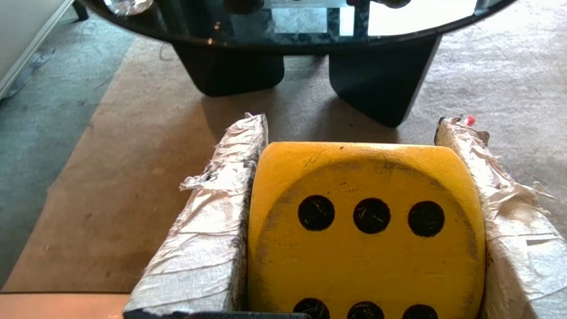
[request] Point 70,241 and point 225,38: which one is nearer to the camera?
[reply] point 225,38
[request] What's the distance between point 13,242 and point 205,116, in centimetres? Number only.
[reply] 51
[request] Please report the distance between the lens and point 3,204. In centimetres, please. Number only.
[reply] 95
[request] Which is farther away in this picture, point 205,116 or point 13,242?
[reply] point 205,116
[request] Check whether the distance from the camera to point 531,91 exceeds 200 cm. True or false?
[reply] False
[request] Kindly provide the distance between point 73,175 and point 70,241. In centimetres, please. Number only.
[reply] 19
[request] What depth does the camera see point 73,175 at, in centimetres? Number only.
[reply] 98
